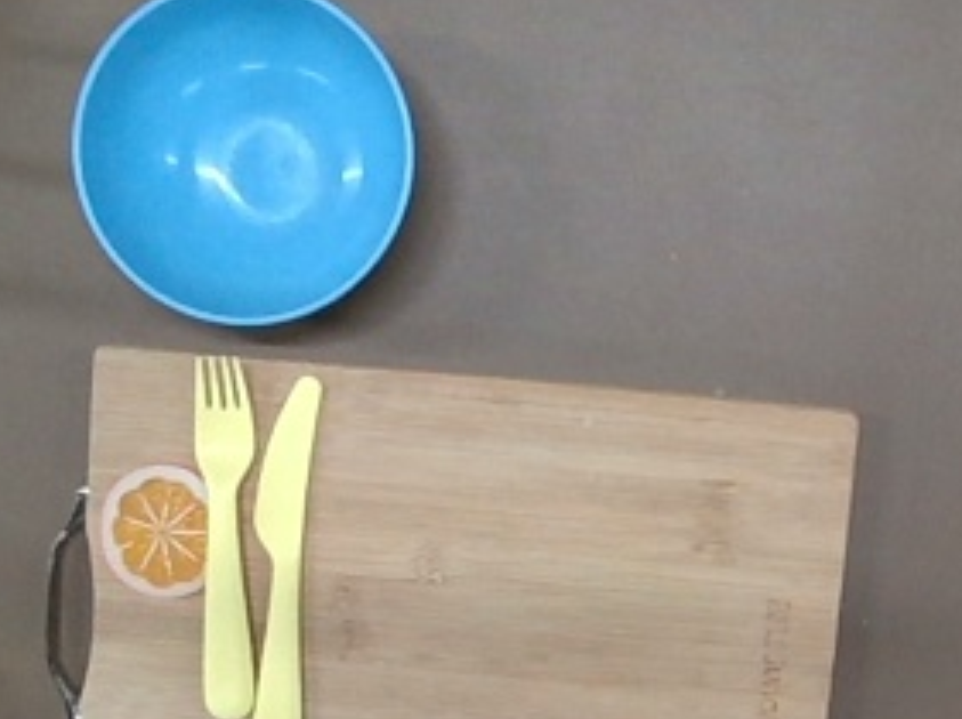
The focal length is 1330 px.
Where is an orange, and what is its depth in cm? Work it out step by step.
Position in the image: (159, 505)
Endpoints: (154, 467), (154, 594)
Span in pixels = 594 - 467 = 127 px
True span: about 5.5 cm
Distance from the camera = focal length * true span / span in pixels = 1330 * 5.5 / 127 = 57.6 cm
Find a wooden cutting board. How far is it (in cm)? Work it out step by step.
Position in the image: (570, 583)
Endpoints: (95, 610), (828, 676)
Span in pixels = sqrt((828 - 95)^2 + (676 - 610)^2) = 736 px
True span: about 32.0 cm
Distance from the camera = focal length * true span / span in pixels = 1330 * 32.0 / 736 = 57.8 cm
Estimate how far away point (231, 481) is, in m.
0.565
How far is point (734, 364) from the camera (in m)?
0.576
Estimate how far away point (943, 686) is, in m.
0.591
